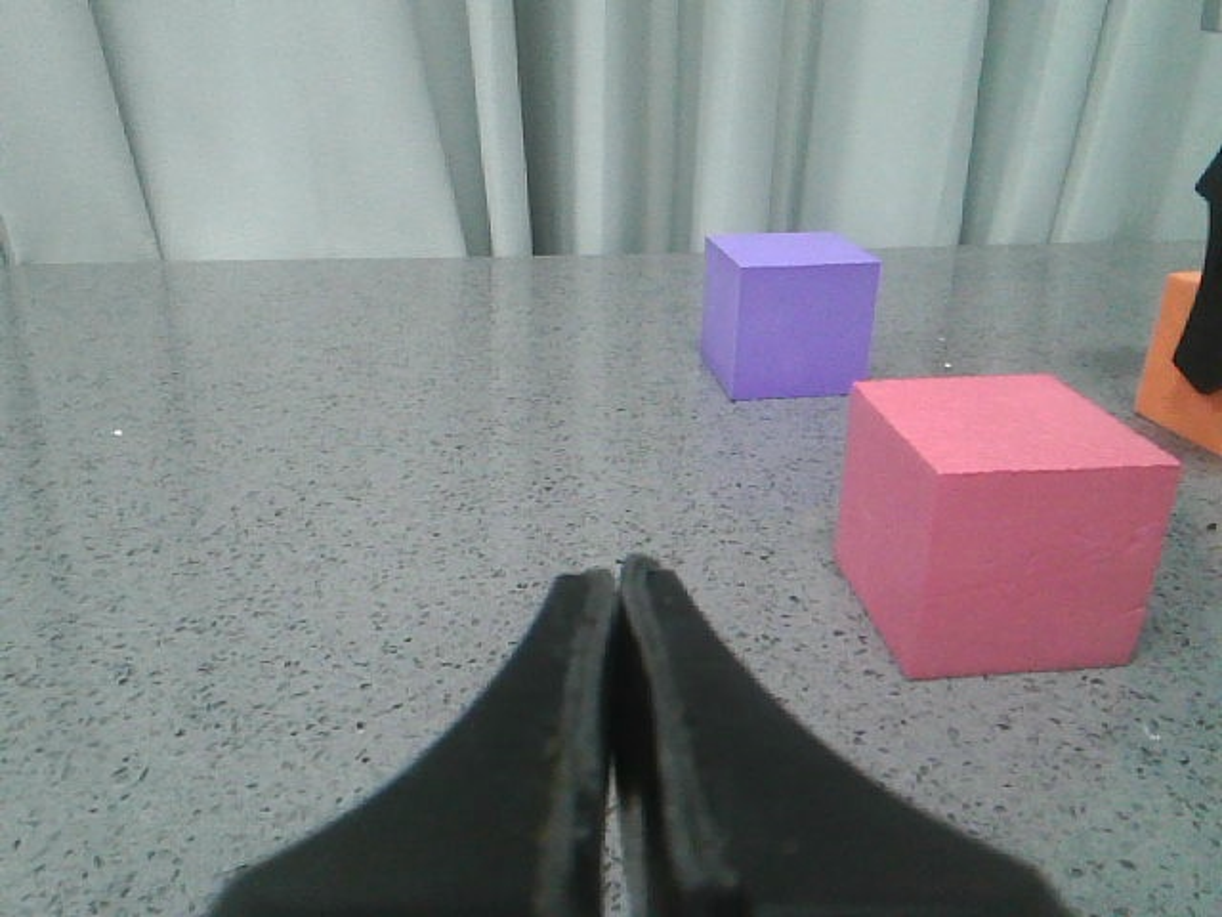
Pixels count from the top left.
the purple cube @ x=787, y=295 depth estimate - 0.390 m.
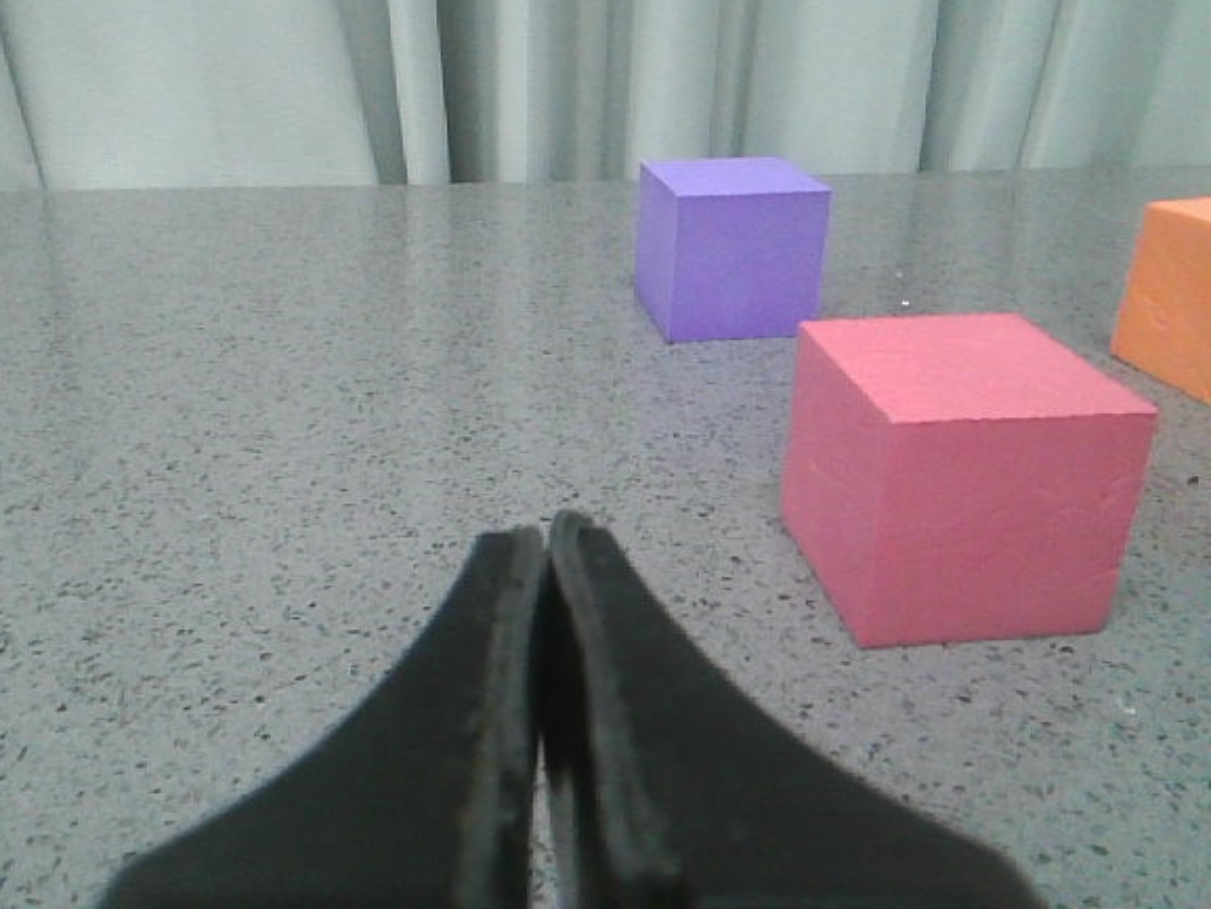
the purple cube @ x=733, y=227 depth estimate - 0.391 m.
